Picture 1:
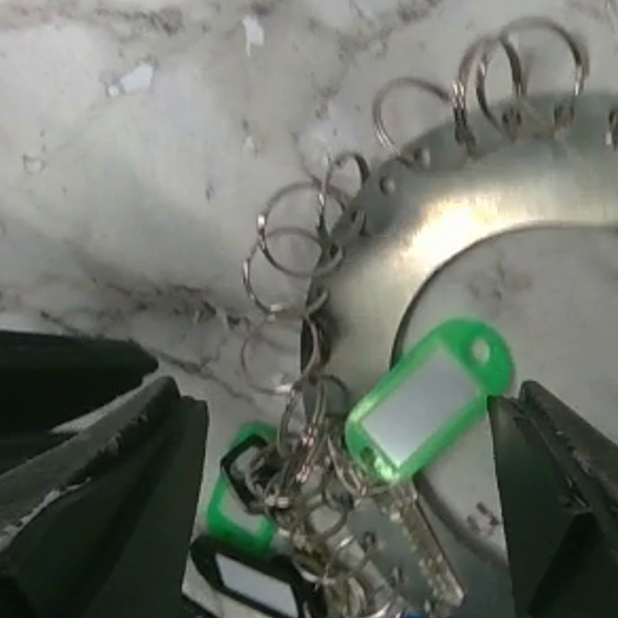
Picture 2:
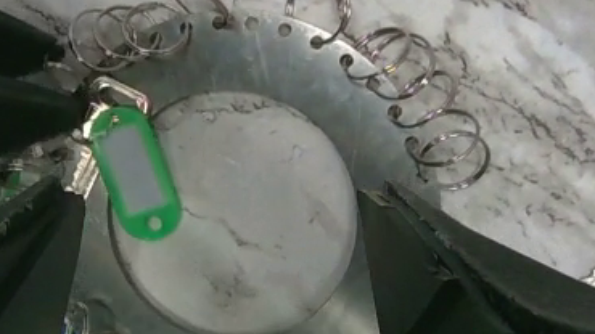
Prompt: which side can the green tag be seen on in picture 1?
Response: Right

